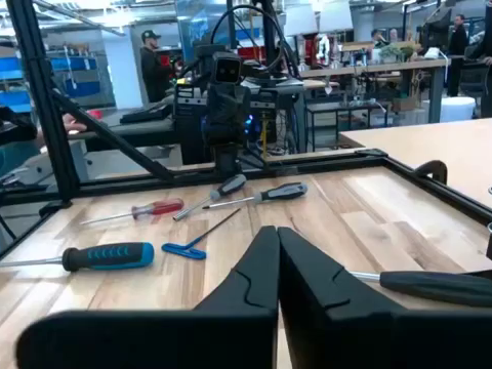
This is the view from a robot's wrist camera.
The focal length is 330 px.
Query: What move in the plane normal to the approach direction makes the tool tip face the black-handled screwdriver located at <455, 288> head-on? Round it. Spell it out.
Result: Nineteen centimetres to the right / fifteen centimetres down
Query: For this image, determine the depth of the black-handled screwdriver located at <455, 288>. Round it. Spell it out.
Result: Thirty-two centimetres
